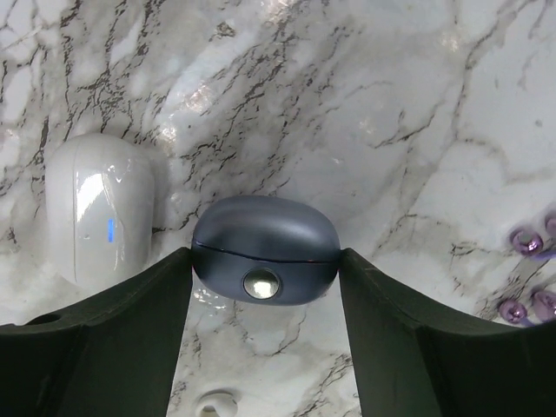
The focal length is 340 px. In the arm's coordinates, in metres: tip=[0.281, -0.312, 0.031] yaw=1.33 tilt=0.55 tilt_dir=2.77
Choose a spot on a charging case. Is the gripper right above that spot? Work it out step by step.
Charging case: at (99, 178)
Where the gripper would land: (265, 255)
Error right in the picture ≈ -0.061 m
Error up in the picture ≈ 0.038 m
Picture right, in the arm's axes = (cos(yaw), sin(yaw)) = (cos(1.33), sin(1.33)) = (0.238, 0.971)
Picture up, in the arm's axes = (-sin(yaw), cos(yaw)) = (-0.971, 0.238)
Move = error right × picture right + error up × picture up = -0.061 × (0.238, 0.971) + 0.038 × (-0.971, 0.238) = (-0.051, -0.050) m
Target = tip + move = (0.281, -0.312) + (-0.051, -0.050) = (0.230, -0.362) m
Length of the move = √((-0.051)² + (-0.050)²) = 0.071 m
Lined up (within 0.02 m)? 0.071 ≥ 0.02, so no
